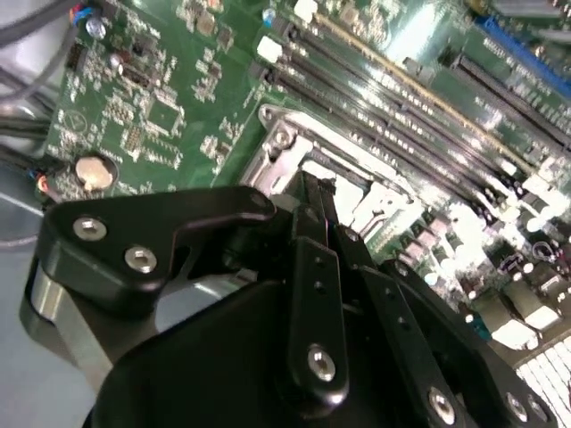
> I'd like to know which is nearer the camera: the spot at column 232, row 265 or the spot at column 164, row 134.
spot at column 232, row 265
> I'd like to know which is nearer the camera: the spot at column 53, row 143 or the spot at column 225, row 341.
spot at column 225, row 341
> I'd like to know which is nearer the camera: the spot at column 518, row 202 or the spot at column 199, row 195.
spot at column 199, row 195
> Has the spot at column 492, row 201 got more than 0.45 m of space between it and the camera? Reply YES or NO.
NO
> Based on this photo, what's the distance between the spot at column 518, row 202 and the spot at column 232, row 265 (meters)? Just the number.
0.158
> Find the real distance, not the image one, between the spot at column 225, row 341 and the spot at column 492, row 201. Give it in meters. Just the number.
0.175
